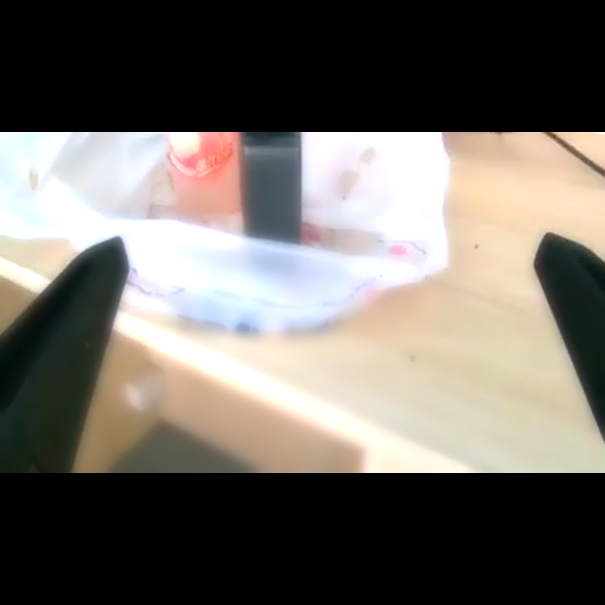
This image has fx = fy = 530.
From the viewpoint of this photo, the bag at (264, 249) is 0.309 m away.
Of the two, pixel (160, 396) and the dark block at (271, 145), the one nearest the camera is the dark block at (271, 145).
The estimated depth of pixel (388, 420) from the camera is 0.268 m.
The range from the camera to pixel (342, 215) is 0.368 m.
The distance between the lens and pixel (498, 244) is 0.384 m.
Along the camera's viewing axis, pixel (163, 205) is 0.400 m out.
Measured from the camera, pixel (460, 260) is 0.368 m away.
